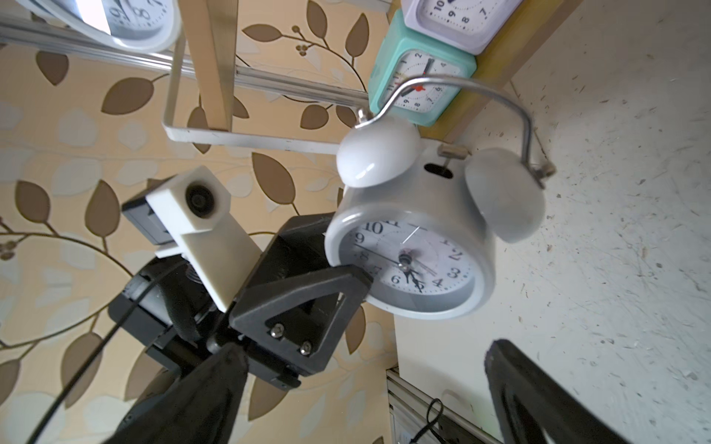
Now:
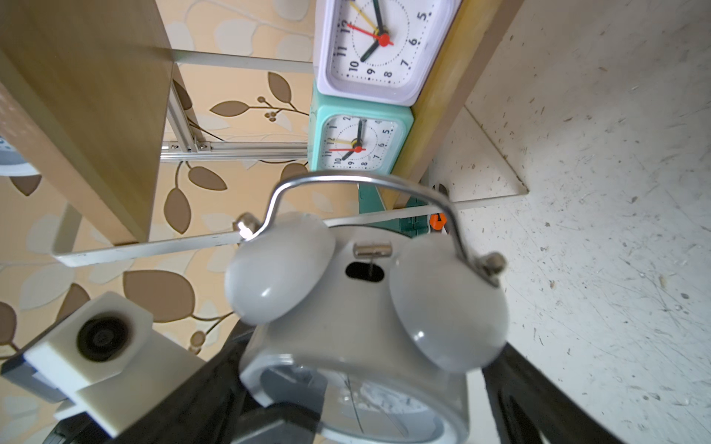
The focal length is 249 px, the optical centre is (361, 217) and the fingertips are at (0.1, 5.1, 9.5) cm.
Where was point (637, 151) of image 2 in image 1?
[657, 139]
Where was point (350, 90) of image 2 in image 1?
[431, 28]
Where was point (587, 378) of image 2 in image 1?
[558, 325]
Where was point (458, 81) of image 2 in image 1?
[529, 38]
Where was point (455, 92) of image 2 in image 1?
[523, 48]
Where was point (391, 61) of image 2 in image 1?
[472, 7]
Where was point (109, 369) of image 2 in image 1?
[205, 224]
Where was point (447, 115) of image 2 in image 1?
[508, 70]
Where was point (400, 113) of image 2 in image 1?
[466, 59]
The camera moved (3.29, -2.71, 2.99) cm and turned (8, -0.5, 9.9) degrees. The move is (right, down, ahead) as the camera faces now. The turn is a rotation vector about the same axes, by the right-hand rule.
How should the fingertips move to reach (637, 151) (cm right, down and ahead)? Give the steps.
Same point in image 1: (657, 139)
Lens distortion: small
Without the rotation = (657, 139) rotated by (-8, 0.5, -9.9) degrees = (634, 128)
Disparity in y = 128 − 151 = -23 px
Pixels from centre = 128 − 217 = -89 px
Depth = (focal length × move down − pixels from centre × move ahead) / disparity = (249 × (-2.71) − (-89) × 2.99) / (-23) = (-674.79 − (-266.11)) / (-23) = -408.68 / (-23) = 17.8 cm
Right of the camera ≈ 19.8 cm
Down from the camera ≈ -4.4 cm
From the fingertips = (right, down, depth) − fingertips = (19.8, -4.4, 17.8) − (0.1, 5.1, 9.5) = (19.7, -9.5, 8.3) cm
Between the fingers? no
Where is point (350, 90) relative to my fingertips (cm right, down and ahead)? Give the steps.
Same point in image 1: (431, 28)
Lens distortion: small
Without the rotation = (431, 28) rotated by (-8, 0.5, -9.9) degrees = (399, 69)
Disparity in x = 399 − 350 = 49 px
Pixels from centre = 399 − 361 = 38 px
Depth = (focal length × move right − pixels from centre × move ahead) / disparity = (249 × 3.29 − 38 × 2.99) / 49 = (819.21 − 113.62) / 49 = 705.59 / 49 = 14.4 cm
Right of the camera ≈ -0.6 cm
Down from the camera ≈ -6.8 cm
From the fingertips = (right, down, depth) − fingertips = (-0.6, -6.8, 14.4) − (0.1, 5.1, 9.5) = (-0.7, -11.9, 4.9) cm
Between the fingers? no
